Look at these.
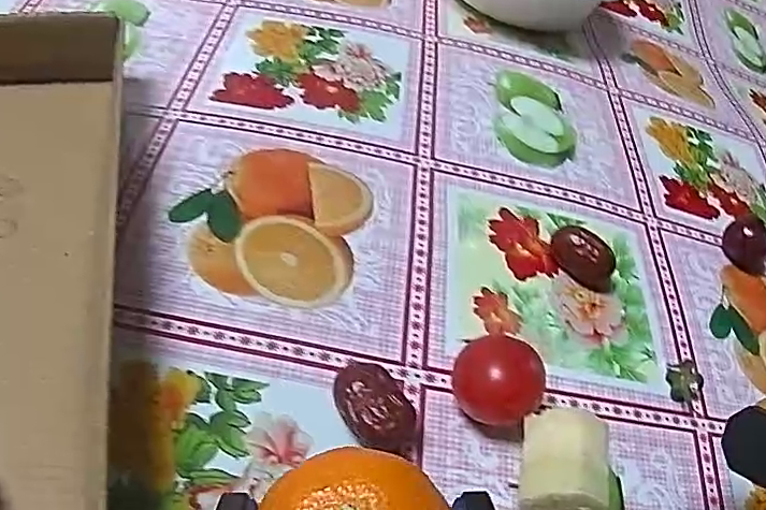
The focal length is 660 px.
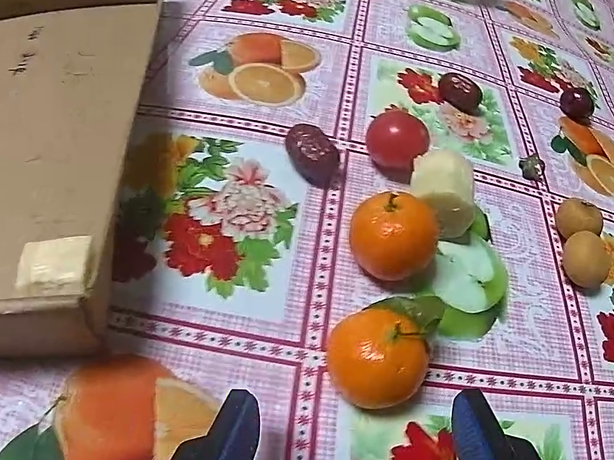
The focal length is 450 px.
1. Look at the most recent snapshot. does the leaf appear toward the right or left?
right
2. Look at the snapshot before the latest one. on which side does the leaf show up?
left
